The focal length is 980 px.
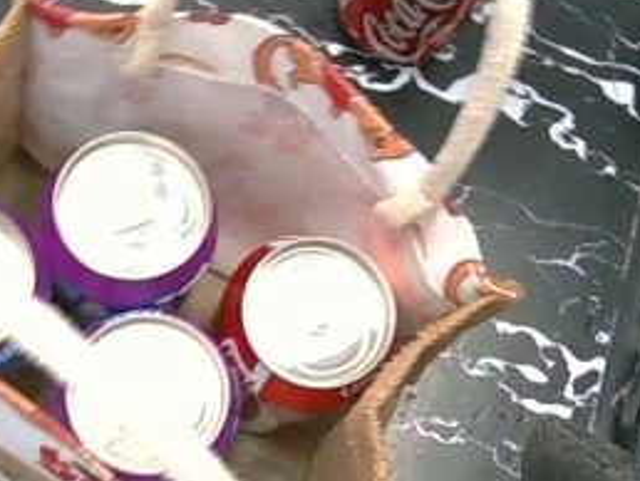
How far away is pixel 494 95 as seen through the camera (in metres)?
0.291

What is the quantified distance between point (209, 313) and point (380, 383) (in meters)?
0.152

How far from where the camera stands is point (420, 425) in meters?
0.455

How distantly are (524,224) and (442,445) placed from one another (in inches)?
4.74

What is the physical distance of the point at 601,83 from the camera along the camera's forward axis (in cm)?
53.4

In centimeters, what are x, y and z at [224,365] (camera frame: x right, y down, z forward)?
(-3.2, 4.2, 32.5)

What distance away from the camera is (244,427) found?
421mm

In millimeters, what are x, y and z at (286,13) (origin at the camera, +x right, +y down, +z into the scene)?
(-18, -114, 502)

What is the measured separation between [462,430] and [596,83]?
20.2 centimetres

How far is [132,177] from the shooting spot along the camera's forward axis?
0.339m

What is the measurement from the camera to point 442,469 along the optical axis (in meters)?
0.452

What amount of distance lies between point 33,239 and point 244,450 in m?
0.156

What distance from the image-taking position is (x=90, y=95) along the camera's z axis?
36.1 centimetres

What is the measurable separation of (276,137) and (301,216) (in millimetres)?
41

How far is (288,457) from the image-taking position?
0.434 m

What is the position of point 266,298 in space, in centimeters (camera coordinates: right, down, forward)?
(-1.9, 2.0, 33.7)

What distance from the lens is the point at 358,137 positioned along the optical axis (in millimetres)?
343
